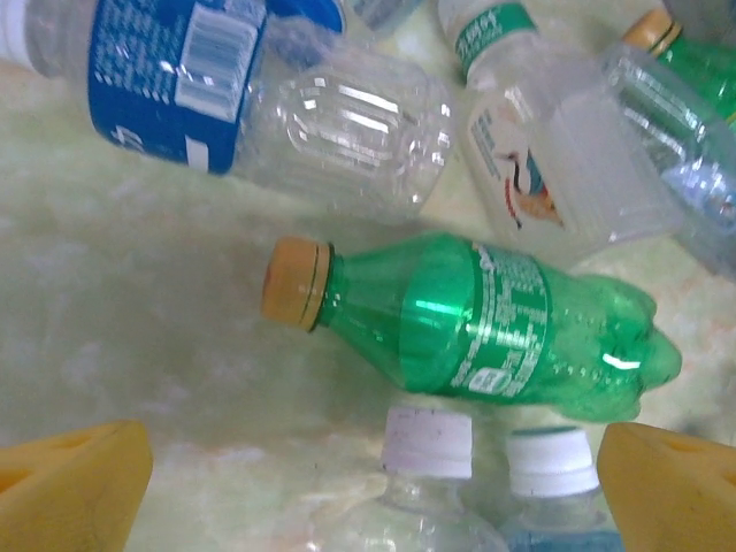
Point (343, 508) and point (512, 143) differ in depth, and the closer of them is point (343, 508).
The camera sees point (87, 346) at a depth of 15.6 centimetres.
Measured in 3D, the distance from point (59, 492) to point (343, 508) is 12.3 centimetres.
